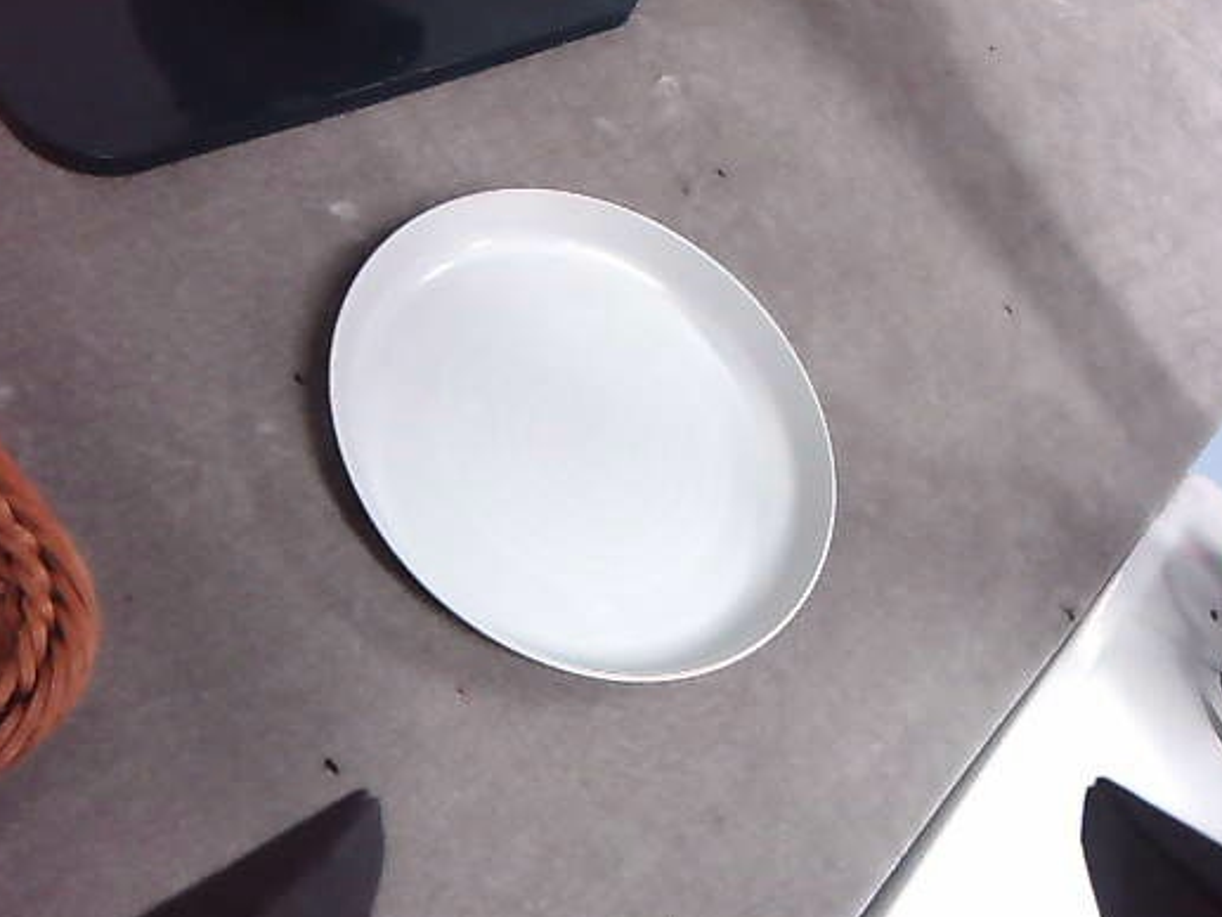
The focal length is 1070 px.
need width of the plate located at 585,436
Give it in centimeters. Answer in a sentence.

To fit around the plate located at 585,436, the fingers should spread 18.7 cm.

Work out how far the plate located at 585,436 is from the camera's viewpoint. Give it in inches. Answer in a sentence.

From the lens, the plate located at 585,436 is about 15.1 in away.

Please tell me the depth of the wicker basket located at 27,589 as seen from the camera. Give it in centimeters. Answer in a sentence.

The range from the camera to the wicker basket located at 27,589 is 22.7 cm.

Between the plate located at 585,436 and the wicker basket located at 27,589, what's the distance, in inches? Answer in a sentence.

Measured in 3D, the distance from the plate located at 585,436 to the wicker basket located at 27,589 is 7.5 in.

